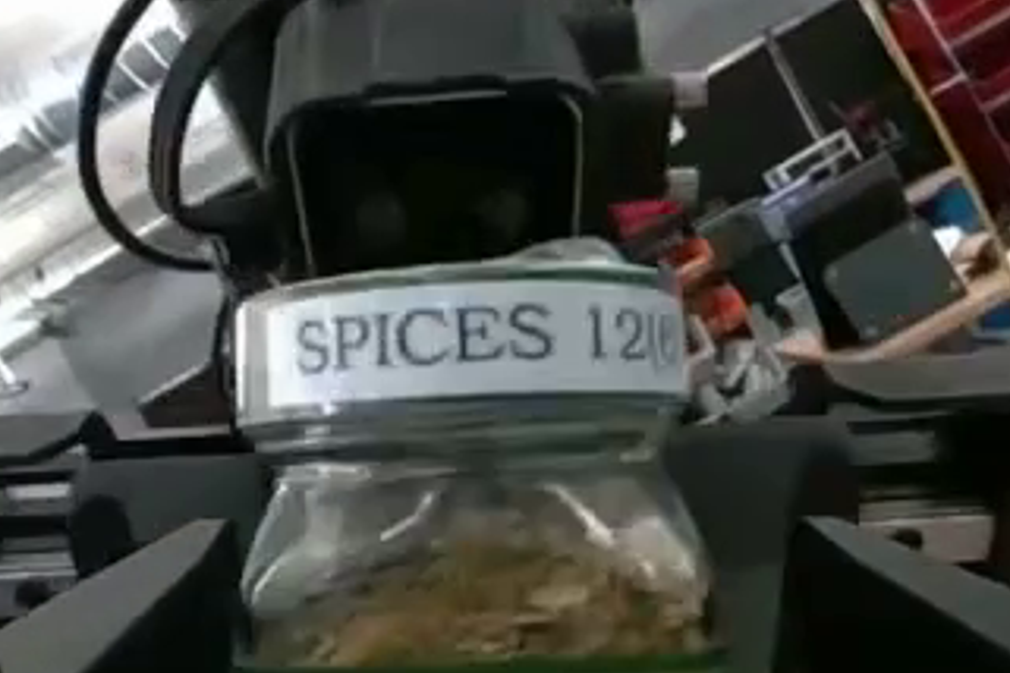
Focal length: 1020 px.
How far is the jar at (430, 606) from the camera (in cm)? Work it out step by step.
True size ≈ 4.3 cm
Endpoints: (245, 614), (708, 596)
Size in pixels = √((708 - 245)² + (614 - 596)²) = 463 px
Distance = focal length · true size / size in pixels = 1020 · 4.3 / 463 = 9.5 cm
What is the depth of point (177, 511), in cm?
14.8
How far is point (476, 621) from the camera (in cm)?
9.1
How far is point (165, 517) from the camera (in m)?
0.148
